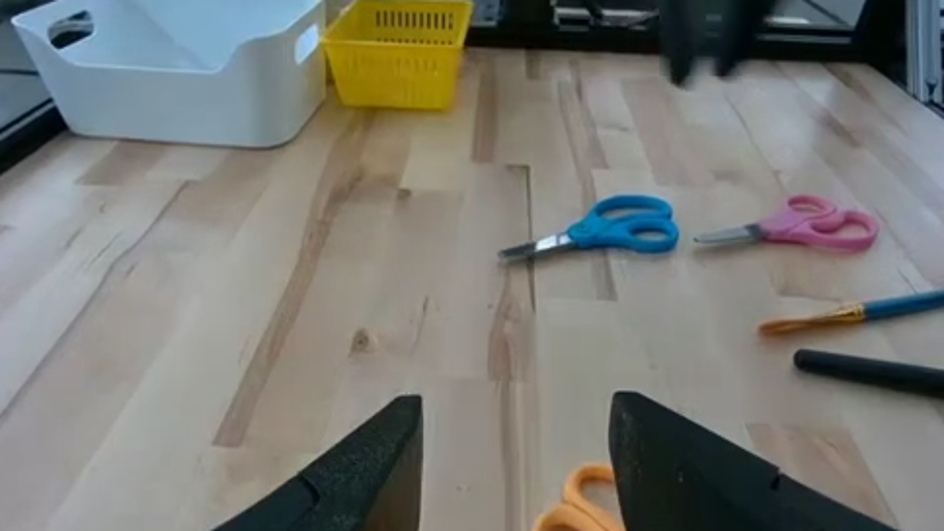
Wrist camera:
Q1. The blue scissors at column 607, row 229: still ahead of the fingertips after they advance 10cm in the direction they face? (Y/N)
A1. Y

Q2. left/right distance from the fingertips to the blue scissors at column 607, row 229
[centimetres]
A2. 7.6cm to the right

